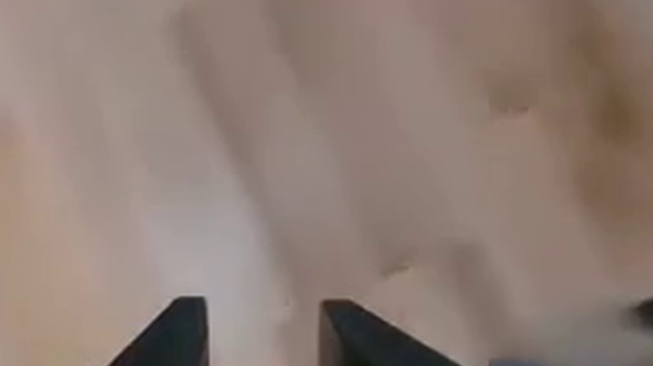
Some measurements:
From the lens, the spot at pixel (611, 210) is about 0.375 metres away.
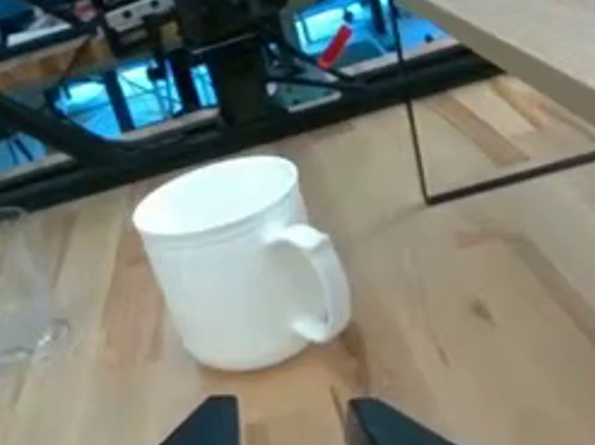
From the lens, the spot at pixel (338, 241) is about 0.523 metres away.
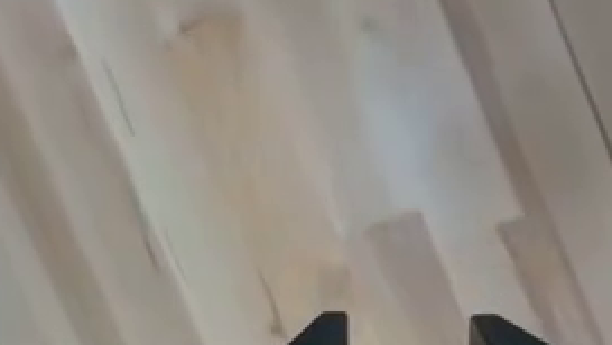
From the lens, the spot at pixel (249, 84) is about 0.362 metres away.
